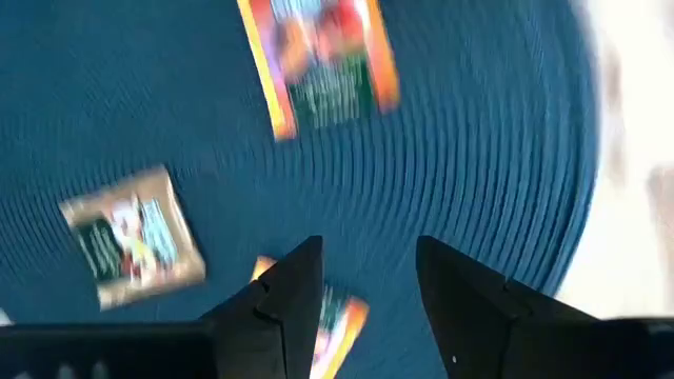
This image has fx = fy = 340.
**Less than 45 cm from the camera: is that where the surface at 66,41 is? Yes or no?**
Yes

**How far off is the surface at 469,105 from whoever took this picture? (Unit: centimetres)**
Roughly 16.3 cm

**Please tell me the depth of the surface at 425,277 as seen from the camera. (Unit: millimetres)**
Roughly 95 mm

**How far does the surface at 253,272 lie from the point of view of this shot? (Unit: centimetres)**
Roughly 19.4 cm

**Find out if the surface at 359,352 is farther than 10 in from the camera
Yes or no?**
No

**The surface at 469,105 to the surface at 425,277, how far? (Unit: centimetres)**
Roughly 10.2 cm

